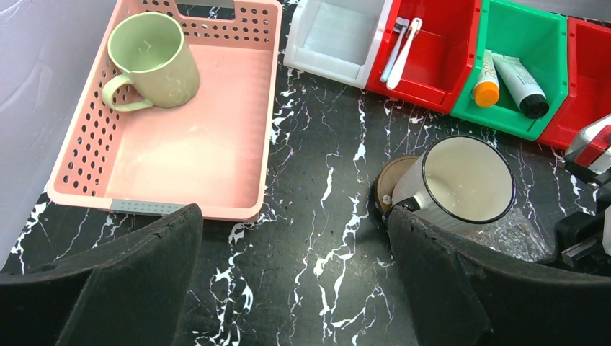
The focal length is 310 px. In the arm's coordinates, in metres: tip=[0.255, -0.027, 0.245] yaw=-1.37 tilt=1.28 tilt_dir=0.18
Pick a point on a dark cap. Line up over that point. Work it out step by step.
Dark cap: at (534, 107)
Going straight down, the gripper lands at: (284, 269)
Offset right in the picture ≈ 0.313 m
Offset up in the picture ≈ 0.193 m
Picture right, in the arm's axes = (cos(yaw), sin(yaw)) = (cos(-1.37), sin(-1.37)) = (0.199, -0.980)
Picture up, in the arm's axes = (-sin(yaw), cos(yaw)) = (0.980, 0.199)
Move = offset right × picture right + offset up × picture up = 0.313 × (0.199, -0.980) + 0.193 × (0.980, 0.199) = (0.251, -0.268) m
New position = tip + move = (0.255, -0.027) + (0.251, -0.268) = (0.506, -0.295) m
Length of the move = √(0.251² + (-0.268)²) = 0.367 m
Lined up before the move (within 0.02 m)? 0.367 ≥ 0.02, so no
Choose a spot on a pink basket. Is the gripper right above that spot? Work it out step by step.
Pink basket: at (179, 154)
Going straight down, the gripper lands at: (284, 269)
Offset right in the picture ≈ -0.140 m
Offset up in the picture ≈ 0.144 m
Picture right, in the arm's axes = (cos(yaw), sin(yaw)) = (cos(-1.37), sin(-1.37)) = (0.199, -0.980)
Picture up, in the arm's axes = (-sin(yaw), cos(yaw)) = (0.980, 0.199)
Move = offset right × picture right + offset up × picture up = -0.140 × (0.199, -0.980) + 0.144 × (0.980, 0.199) = (0.113, 0.166) m
New position = tip + move = (0.255, -0.027) + (0.113, 0.166) = (0.368, 0.139) m
Length of the move = √(0.113² + 0.166²) = 0.201 m
Lined up (within 0.02 m)? 0.201 ≥ 0.02, so no
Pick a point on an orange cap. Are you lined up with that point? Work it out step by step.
Orange cap: at (486, 84)
Going straight down, the gripper lands at: (284, 269)
Offset right in the picture ≈ 0.250 m
Offset up in the picture ≈ 0.219 m
Picture right, in the arm's axes = (cos(yaw), sin(yaw)) = (cos(-1.37), sin(-1.37)) = (0.199, -0.980)
Picture up, in the arm's axes = (-sin(yaw), cos(yaw)) = (0.980, 0.199)
Move = offset right × picture right + offset up × picture up = 0.250 × (0.199, -0.980) + 0.219 × (0.980, 0.199) = (0.264, -0.201) m
New position = tip + move = (0.255, -0.027) + (0.264, -0.201) = (0.519, -0.228) m
Length of the move = √(0.264² + (-0.201)²) = 0.332 m
Lined up (within 0.02 m)? 0.332 ≥ 0.02, so no
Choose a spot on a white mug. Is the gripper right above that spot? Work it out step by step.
White mug: at (461, 184)
Going straight down, the gripper lands at: (284, 269)
Offset right in the picture ≈ 0.181 m
Offset up in the picture ≈ 0.077 m
Picture right, in the arm's axes = (cos(yaw), sin(yaw)) = (cos(-1.37), sin(-1.37)) = (0.199, -0.980)
Picture up, in the arm's axes = (-sin(yaw), cos(yaw)) = (0.980, 0.199)
Move = offset right × picture right + offset up × picture up = 0.181 × (0.199, -0.980) + 0.077 × (0.980, 0.199) = (0.111, -0.162) m
New position = tip + move = (0.255, -0.027) + (0.111, -0.162) = (0.366, -0.189) m
Length of the move = √(0.111² + (-0.162)²) = 0.196 m
Lined up (within 0.02 m)? 0.196 ≥ 0.02, so no
